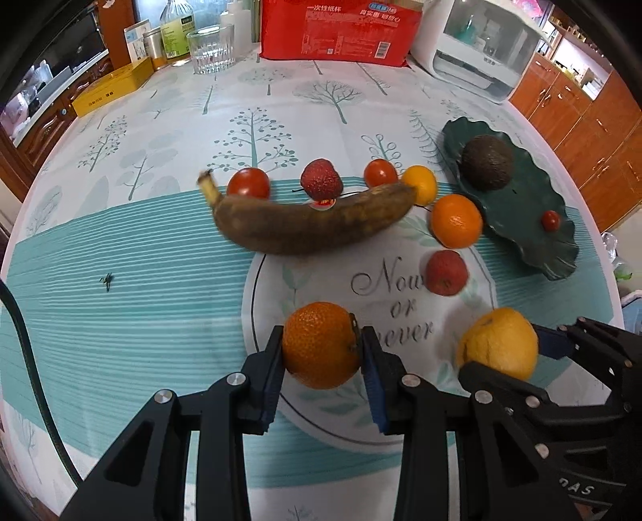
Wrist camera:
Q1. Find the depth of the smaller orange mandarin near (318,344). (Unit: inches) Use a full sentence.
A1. The camera sees the smaller orange mandarin near (318,344) at a depth of 3.7 in.

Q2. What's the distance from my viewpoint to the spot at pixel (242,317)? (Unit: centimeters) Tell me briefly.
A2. The spot at pixel (242,317) sits 15.1 cm from the camera.

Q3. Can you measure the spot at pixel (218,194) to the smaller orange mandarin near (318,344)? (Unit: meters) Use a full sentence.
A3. The straight-line distance between the spot at pixel (218,194) and the smaller orange mandarin near (318,344) is 0.114 m.

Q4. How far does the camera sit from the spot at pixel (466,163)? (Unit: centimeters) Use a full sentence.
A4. The spot at pixel (466,163) appears at a camera distance of 19.7 cm.

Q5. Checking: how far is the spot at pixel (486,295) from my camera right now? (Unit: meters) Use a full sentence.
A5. The spot at pixel (486,295) has a depth from the camera of 0.175 m.

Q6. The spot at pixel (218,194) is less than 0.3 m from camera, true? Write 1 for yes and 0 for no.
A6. 1

